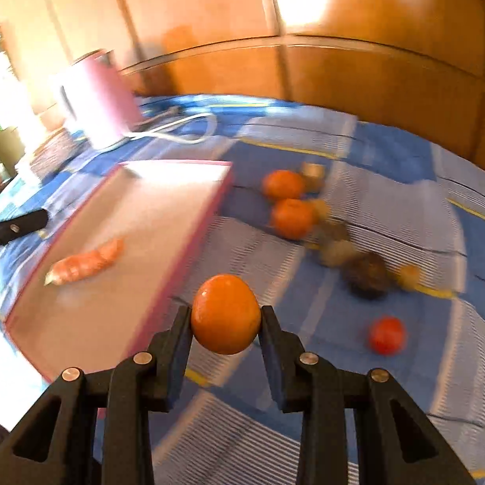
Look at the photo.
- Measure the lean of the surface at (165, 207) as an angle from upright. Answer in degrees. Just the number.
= 89
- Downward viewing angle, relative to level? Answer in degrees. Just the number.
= 50
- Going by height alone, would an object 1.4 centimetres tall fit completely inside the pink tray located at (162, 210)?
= Yes.
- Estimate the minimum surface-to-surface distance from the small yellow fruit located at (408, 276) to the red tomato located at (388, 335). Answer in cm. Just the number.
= 3.5
